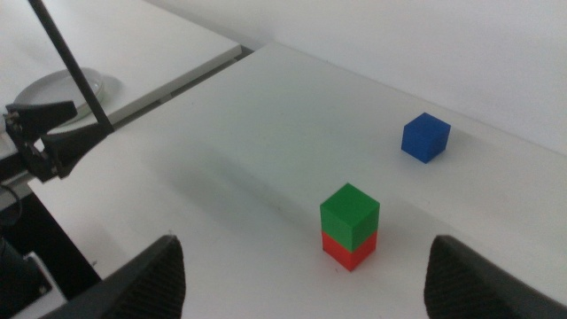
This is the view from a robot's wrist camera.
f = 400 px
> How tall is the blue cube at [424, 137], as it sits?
5.2 cm
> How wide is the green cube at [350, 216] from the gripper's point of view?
7.0 cm
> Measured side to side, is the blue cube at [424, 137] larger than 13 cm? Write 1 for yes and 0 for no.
0
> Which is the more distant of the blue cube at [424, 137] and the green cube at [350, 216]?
the blue cube
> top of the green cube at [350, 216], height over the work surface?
10.2 cm
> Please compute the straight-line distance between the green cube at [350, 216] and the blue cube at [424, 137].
23.0 cm
